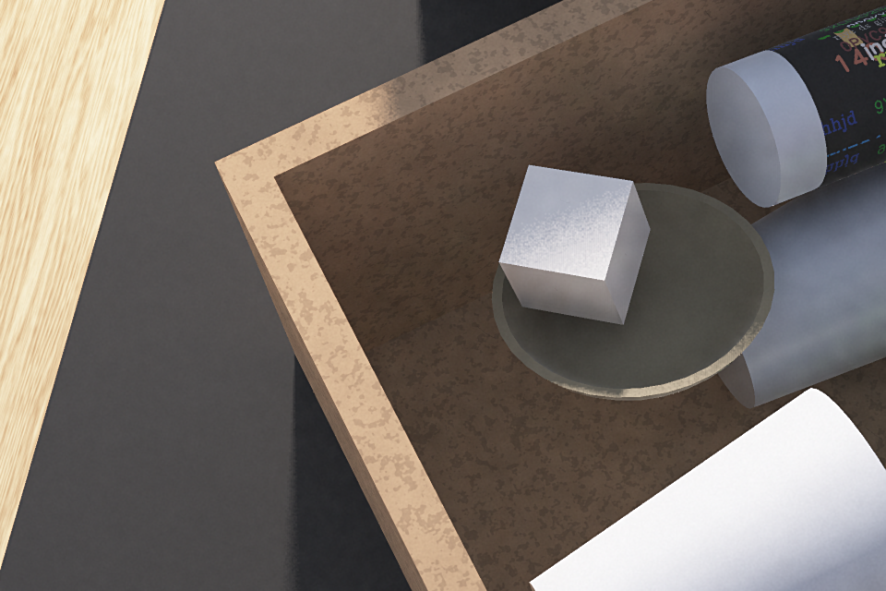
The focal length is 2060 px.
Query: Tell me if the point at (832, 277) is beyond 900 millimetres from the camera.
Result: No
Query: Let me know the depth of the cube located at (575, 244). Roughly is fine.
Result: Approximately 574 millimetres
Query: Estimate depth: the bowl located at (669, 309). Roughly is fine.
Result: Approximately 607 millimetres
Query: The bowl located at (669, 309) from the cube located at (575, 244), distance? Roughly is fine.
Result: Approximately 48 millimetres
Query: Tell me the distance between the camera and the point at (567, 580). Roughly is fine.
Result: Approximately 520 millimetres
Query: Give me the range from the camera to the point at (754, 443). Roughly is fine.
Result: Approximately 525 millimetres
